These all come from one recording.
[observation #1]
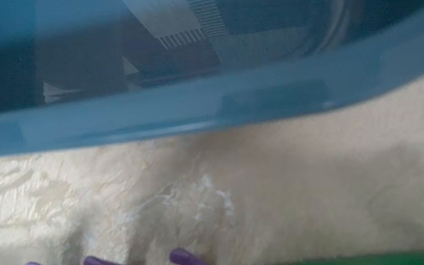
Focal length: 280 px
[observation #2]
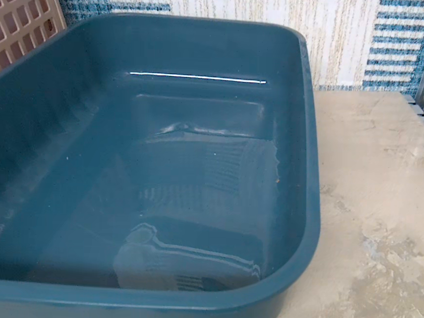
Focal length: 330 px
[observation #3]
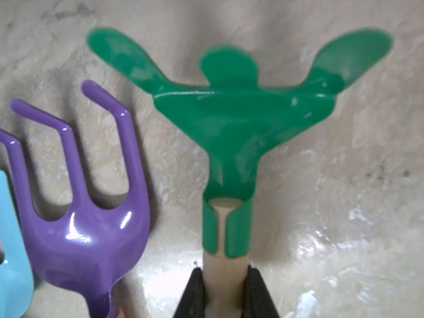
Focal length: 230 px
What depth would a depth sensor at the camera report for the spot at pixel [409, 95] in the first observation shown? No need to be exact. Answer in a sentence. Relative to the camera, the spot at pixel [409, 95] in the first observation shown sits at a depth of 104 mm.
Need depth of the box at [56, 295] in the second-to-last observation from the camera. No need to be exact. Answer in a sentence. Judging by eye, the box at [56, 295] in the second-to-last observation is 140 mm from the camera.
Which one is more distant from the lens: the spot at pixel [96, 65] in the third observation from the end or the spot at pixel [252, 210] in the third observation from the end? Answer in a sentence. Seen from the camera, of the spot at pixel [96, 65] in the third observation from the end and the spot at pixel [252, 210] in the third observation from the end the further one is the spot at pixel [96, 65] in the third observation from the end.
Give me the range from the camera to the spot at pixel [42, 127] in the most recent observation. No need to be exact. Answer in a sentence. The range from the camera to the spot at pixel [42, 127] in the most recent observation is 128 mm.
